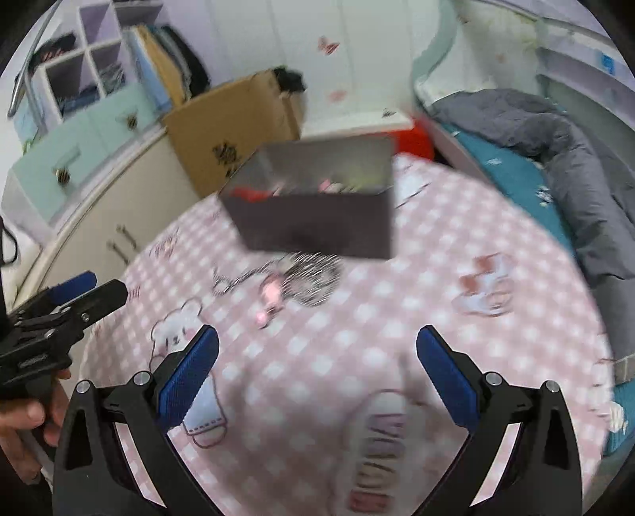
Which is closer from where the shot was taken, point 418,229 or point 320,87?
point 418,229

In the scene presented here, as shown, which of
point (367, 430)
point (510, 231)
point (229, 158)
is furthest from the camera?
point (229, 158)

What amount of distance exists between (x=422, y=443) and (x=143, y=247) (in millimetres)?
910

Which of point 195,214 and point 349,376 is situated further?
point 195,214

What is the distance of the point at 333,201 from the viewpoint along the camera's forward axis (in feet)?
0.530

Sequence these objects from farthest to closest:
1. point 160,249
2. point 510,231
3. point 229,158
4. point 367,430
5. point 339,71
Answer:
1. point 339,71
2. point 229,158
3. point 160,249
4. point 510,231
5. point 367,430

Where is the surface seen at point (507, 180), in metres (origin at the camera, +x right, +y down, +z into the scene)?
(0.677, -0.277, 0.641)

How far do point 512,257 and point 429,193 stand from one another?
4.27 inches

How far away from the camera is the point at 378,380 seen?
135mm

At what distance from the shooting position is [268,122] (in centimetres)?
81.1

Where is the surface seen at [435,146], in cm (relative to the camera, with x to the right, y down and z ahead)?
(67.5, -63.9, 117.9)

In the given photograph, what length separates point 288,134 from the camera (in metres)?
1.073

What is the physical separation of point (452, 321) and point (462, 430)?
76 millimetres

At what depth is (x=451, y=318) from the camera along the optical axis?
148mm

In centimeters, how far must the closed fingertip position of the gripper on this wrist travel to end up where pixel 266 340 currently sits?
6.2

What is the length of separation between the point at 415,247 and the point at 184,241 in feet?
0.870

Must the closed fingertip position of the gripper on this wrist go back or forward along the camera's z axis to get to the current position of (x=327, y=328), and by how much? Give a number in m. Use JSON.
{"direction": "forward", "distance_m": 0.038}

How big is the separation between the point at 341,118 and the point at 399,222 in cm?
141.7

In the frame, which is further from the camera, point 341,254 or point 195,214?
point 195,214

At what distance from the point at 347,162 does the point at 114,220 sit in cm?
75.3

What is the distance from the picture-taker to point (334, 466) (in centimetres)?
10.4

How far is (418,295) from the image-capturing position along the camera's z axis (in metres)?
0.167

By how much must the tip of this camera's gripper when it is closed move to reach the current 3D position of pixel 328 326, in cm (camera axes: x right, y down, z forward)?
(0.7, 1.1, 3.9)

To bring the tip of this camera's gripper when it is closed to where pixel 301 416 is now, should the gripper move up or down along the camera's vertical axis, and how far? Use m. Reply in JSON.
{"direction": "down", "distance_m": 0.062}

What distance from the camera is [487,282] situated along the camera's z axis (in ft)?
0.515

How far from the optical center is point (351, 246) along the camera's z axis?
19.2cm

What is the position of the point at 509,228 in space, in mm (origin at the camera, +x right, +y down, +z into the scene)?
(187, -30, 183)
